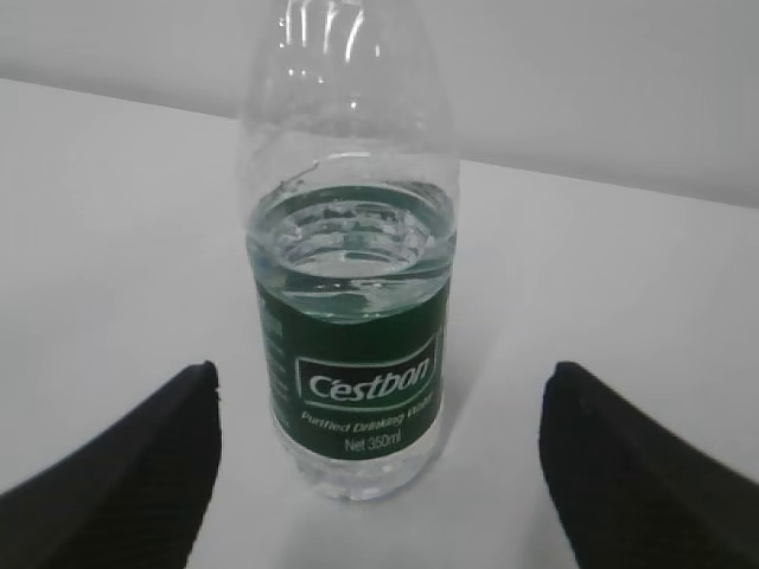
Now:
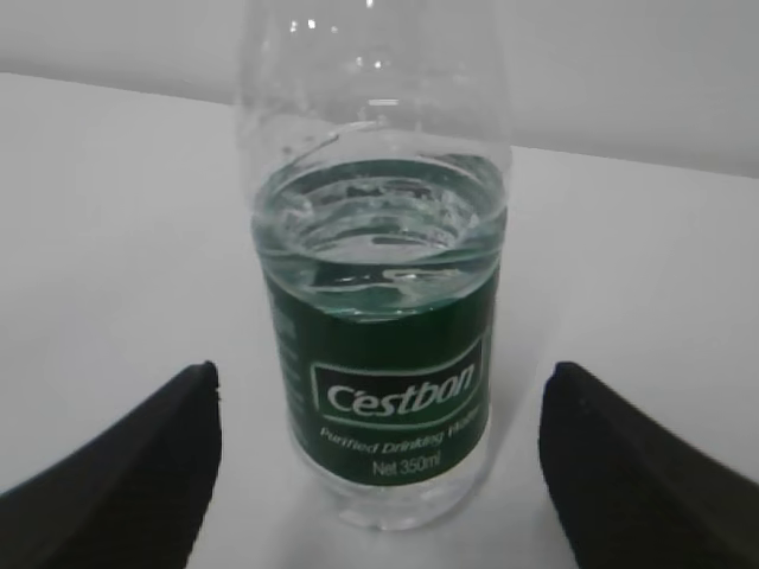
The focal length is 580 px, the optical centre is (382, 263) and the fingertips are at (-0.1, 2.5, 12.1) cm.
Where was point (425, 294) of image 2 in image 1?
[388, 300]
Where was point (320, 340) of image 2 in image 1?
[303, 338]
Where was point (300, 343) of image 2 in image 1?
[286, 340]
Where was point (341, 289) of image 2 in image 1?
[318, 295]
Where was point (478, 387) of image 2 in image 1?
[432, 376]
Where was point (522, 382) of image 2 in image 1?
[473, 372]
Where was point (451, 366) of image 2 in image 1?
[410, 360]
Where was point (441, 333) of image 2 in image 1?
[402, 333]
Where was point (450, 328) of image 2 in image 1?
[409, 329]
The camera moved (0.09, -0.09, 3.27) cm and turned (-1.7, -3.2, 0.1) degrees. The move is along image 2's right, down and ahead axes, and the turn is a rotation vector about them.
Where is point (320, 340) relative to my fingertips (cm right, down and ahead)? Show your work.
In image 1: (303, 338)
Lens distortion: small
Corrected for the turn = (303, 338) rotated by (1.7, 3.2, -0.1) degrees = (336, 320)
Shift in y = 320 - 340 = -20 px
Pixels from centre = 320 - 263 = 57 px
Depth = (focal length * move down - pixels from centre * move ahead) / shift = (580 * (-0.09) - 57 * 3.27) / (-20) = (-52.2 - 186.39) / (-20) = -238.59 / (-20) = 11.9 cm
Right of the camera = (x - centre x) * depth / focal length = (320 - 382) * 11.9 / 580 = -1.3 cm
Down from the camera = (y - centre y) * depth / focal length = (340 - 263) * 11.9 / 580 = 1.6 cm
Offset = (right, down, depth) - fingertips = (-1.3, 1.6, 11.9) - (-0.1, 2.5, 12.1) = (-1.2, -0.9, -0.2) cm
Would the fingertips close on that exact spot? yes
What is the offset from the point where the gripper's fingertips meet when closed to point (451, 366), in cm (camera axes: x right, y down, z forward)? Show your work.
In image 1: (410, 360)
Lens distortion: small
Corrected for the turn = (410, 360) rotated by (1.7, 3.2, -0.1) degrees = (443, 343)
Shift in y = 343 - 366 = -23 px
Pixels from centre = 343 - 263 = 80 px
Depth = (focal length * move down - pixels from centre * move ahead) / shift = (580 * (-0.09) - 80 * 3.27) / (-23) = (-52.2 - 261.6) / (-23) = -313.8 / (-23) = 13.6 cm
Right of the camera = (x - centre x) * depth / focal length = (451 - 382) * 13.6 / 580 = 1.6 cm
Down from the camera = (y - centre y) * depth / focal length = (366 - 263) * 13.6 / 580 = 2.4 cm
Offset = (right, down, depth) - fingertips = (1.6, 2.4, 13.6) - (-0.1, 2.5, 12.1) = (1.7, -0.1, 1.5) cm
Would the fingertips close on that exact spot? maybe
